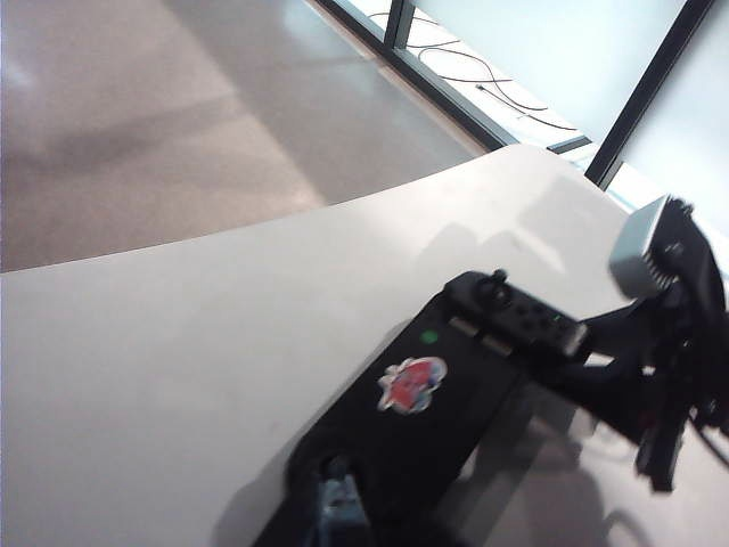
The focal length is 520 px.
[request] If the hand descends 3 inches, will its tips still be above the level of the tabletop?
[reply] Yes
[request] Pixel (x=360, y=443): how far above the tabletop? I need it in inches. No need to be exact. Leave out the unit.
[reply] 1
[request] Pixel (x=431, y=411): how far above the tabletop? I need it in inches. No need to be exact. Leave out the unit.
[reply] 1
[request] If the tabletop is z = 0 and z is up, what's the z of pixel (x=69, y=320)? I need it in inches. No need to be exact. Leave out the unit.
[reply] 0
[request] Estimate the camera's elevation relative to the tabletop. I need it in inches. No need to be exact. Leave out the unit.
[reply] 12
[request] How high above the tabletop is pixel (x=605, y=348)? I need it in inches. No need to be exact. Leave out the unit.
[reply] 2
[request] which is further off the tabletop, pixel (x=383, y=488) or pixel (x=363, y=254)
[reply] pixel (x=383, y=488)
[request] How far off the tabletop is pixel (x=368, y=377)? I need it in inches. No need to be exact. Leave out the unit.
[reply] 1
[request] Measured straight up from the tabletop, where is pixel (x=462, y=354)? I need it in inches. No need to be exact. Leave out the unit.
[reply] 1
